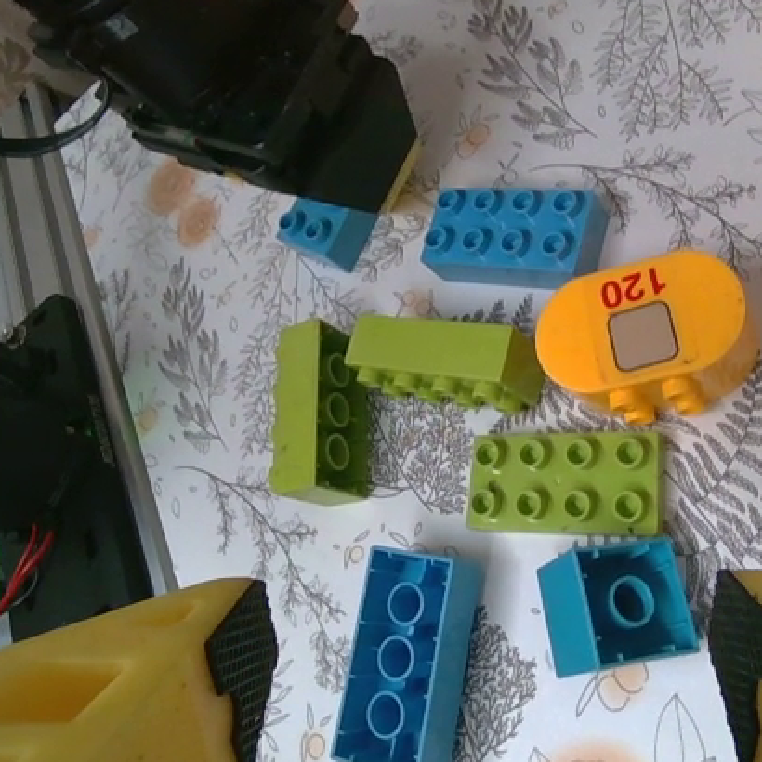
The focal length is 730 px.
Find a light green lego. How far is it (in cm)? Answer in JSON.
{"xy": [595, 482], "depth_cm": 22.5}
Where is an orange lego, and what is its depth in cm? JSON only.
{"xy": [645, 337], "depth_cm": 21.1}
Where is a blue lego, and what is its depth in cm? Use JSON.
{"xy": [400, 703], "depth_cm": 21.5}
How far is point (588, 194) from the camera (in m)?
0.252
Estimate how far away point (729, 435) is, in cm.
22.2
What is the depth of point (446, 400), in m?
0.271
